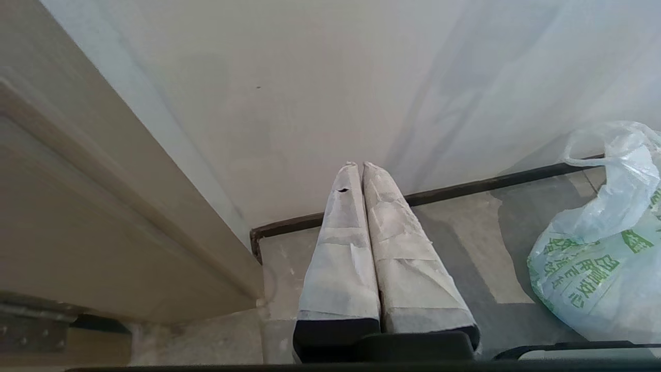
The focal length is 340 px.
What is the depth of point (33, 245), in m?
0.289
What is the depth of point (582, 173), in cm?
82.2
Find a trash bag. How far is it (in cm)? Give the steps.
Location: (595, 254)
Edges: (594, 126), (594, 340)
Size in pixels = 340 - 126 = 214 px
True size ≈ 38.2 cm
Distance = focal length * true size / size in pixels = 340 * 38.2 / 214 = 60.7 cm
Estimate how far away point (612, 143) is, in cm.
52.7
